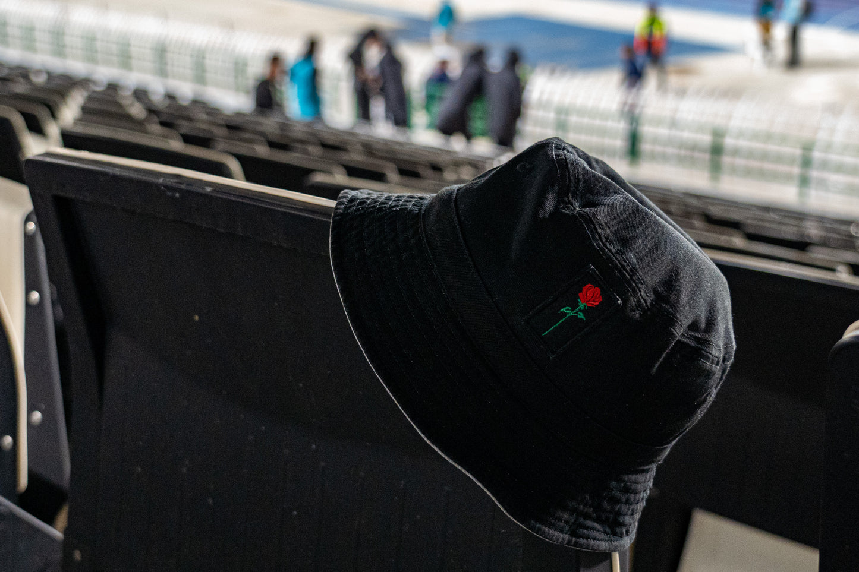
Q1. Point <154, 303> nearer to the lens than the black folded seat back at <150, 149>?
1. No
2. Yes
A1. 2

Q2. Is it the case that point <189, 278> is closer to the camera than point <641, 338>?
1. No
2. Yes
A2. 1

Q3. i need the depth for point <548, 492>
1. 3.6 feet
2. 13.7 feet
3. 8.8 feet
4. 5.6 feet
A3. 4

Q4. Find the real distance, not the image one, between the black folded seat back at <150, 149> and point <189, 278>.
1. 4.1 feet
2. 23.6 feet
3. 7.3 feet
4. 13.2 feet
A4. 1

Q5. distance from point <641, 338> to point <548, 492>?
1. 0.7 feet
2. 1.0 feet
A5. 1

